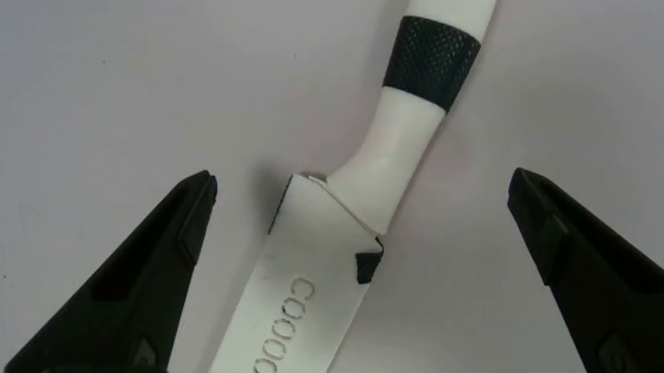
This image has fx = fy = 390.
Estimate how far from the lens the surface at (647, 185) is. -> approx. 13.9 cm
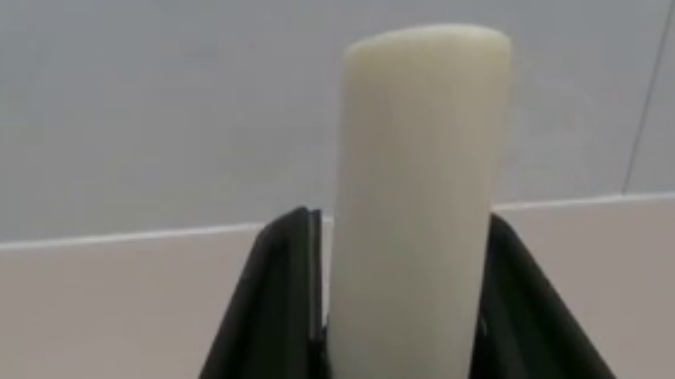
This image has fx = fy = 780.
Estimate how far from the lens the surface at (325, 79) is. -> approx. 58.5 cm
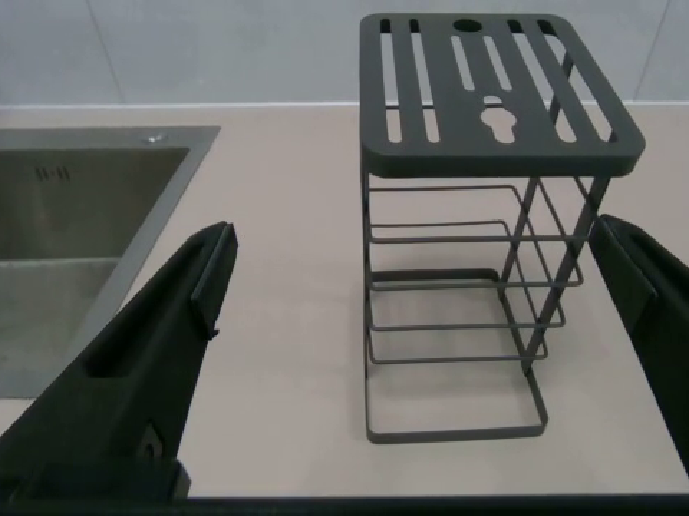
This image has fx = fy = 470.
Estimate how far from the lens the rack seen at (498, 155) is. -> approx. 16.6 cm
